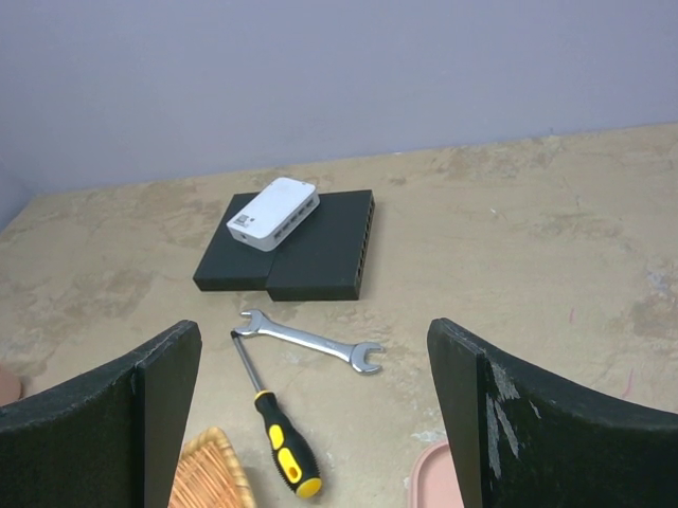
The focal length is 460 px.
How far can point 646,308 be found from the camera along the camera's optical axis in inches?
16.07

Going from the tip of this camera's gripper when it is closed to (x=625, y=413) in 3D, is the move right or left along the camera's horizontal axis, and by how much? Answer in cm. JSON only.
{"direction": "right", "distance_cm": 5.2}

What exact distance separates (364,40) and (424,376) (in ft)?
1.337

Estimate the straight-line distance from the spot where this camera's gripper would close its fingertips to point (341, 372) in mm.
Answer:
296

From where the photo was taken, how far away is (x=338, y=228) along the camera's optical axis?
0.541 metres

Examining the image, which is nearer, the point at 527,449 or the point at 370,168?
the point at 527,449

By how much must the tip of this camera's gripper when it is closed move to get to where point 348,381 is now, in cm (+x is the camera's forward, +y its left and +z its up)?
(27.5, -1.6, -8.9)

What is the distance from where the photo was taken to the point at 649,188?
50.7cm

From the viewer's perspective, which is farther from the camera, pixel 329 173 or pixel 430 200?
pixel 329 173

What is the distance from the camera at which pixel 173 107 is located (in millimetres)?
681

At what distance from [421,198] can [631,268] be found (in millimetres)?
239

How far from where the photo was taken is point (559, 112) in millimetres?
594

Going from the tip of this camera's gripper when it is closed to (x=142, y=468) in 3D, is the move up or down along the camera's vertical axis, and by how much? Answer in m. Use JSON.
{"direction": "down", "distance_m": 0.018}

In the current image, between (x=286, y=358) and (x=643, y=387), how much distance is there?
0.995ft

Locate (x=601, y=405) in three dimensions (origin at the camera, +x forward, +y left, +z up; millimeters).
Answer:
(78, -44, -25)

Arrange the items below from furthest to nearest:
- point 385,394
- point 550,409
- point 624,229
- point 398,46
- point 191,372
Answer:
point 398,46, point 624,229, point 385,394, point 191,372, point 550,409

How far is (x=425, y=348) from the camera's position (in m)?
0.429

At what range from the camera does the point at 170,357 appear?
0.377 ft

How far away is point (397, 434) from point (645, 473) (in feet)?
1.137

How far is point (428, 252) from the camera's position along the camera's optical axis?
0.514m

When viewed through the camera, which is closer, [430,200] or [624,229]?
[624,229]

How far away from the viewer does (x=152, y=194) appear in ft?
2.461

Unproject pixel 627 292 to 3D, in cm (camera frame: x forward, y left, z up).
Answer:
(42.4, -26.1, -3.5)

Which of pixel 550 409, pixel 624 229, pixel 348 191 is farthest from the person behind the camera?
pixel 348 191

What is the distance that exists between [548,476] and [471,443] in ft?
0.120

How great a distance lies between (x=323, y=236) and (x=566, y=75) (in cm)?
34.9

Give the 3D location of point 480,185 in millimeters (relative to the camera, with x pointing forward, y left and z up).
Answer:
(575, -173, 84)
